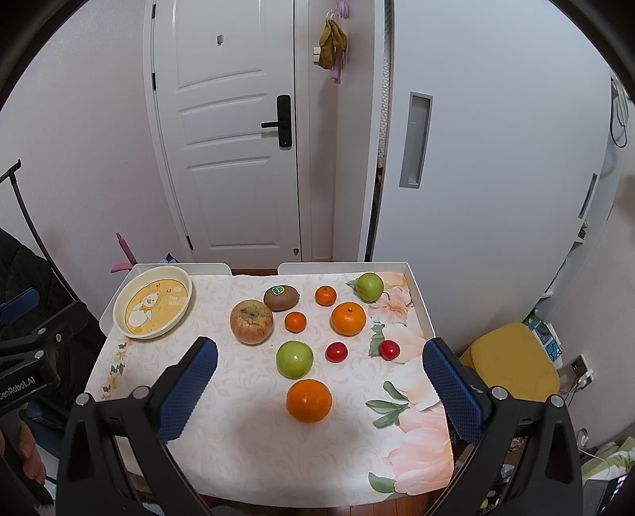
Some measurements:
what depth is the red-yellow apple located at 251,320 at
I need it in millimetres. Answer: 354 mm.
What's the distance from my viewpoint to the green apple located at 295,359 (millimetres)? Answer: 320 mm.
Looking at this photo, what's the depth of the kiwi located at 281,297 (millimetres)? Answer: 423 mm.
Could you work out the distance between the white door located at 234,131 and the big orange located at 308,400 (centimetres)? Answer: 121.9 cm.
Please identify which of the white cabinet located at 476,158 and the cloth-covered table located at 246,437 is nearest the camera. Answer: The cloth-covered table.
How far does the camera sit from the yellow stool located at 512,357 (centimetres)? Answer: 64.0 cm.
